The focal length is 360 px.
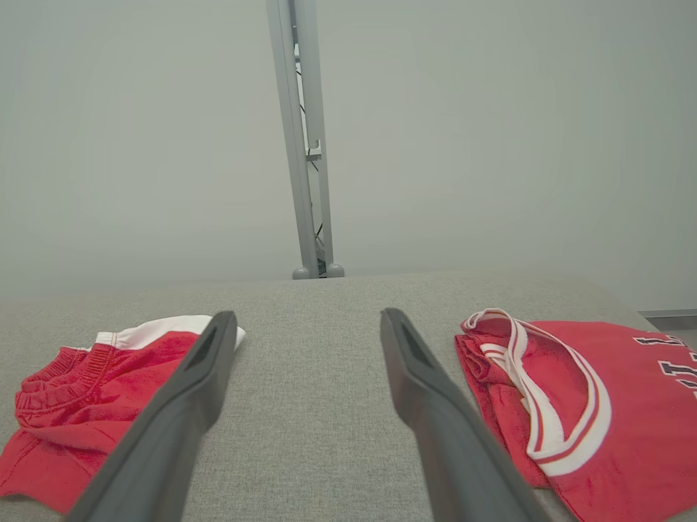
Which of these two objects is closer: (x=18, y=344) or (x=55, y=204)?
(x=18, y=344)

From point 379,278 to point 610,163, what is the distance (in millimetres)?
542

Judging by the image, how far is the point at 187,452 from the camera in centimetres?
6.5

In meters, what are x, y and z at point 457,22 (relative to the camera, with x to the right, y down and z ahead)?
(0.172, -0.387, 0.624)

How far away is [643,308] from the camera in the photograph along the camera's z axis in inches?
34.37

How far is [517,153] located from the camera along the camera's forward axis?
717 mm

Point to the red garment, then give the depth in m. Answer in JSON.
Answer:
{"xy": [88, 406], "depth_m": 0.249}

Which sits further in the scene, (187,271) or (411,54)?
(187,271)

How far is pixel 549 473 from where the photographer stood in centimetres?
22.6

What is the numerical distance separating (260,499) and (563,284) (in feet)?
1.387

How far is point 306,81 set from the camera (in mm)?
652

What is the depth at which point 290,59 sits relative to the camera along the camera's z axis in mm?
636

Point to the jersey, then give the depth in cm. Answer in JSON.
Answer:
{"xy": [611, 406], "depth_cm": 26.4}

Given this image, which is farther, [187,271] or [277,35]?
[187,271]

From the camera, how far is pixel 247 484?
0.758 feet

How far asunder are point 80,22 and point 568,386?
0.860 meters

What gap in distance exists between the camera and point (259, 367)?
331 millimetres

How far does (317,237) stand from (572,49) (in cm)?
54.6

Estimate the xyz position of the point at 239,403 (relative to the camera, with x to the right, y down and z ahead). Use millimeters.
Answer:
(-95, 123, 292)
